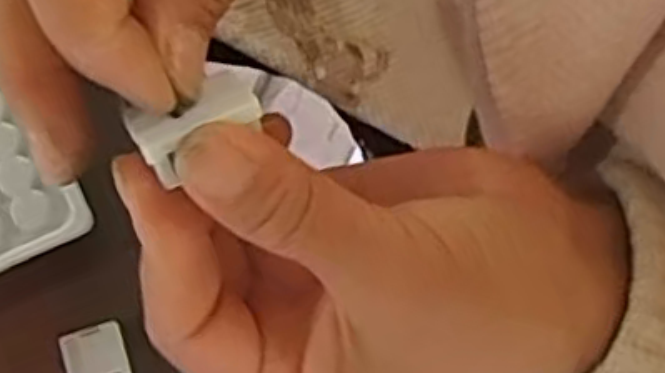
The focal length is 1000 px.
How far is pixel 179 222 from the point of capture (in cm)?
21.3

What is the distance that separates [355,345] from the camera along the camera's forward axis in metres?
0.232

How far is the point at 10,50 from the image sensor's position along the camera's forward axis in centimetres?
19.6

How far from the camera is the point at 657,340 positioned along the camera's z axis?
9.60 inches

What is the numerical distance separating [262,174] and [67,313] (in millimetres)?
141

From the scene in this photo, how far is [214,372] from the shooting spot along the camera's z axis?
230 mm

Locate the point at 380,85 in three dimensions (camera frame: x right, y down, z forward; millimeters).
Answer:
(19, -40, 398)

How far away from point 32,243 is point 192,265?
103 millimetres

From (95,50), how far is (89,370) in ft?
0.507

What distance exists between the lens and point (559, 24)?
0.236 meters

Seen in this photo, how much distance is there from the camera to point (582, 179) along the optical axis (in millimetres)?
291

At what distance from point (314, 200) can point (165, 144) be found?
0.110 ft

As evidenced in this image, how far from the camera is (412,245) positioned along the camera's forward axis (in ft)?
0.703

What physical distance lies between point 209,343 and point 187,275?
0.019m

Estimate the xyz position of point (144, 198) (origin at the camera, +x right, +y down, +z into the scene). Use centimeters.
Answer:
(-4.0, 0.3, 21.0)

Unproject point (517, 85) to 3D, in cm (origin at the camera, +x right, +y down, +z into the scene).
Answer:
(4.6, -2.5, 25.3)

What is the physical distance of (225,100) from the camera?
211 mm
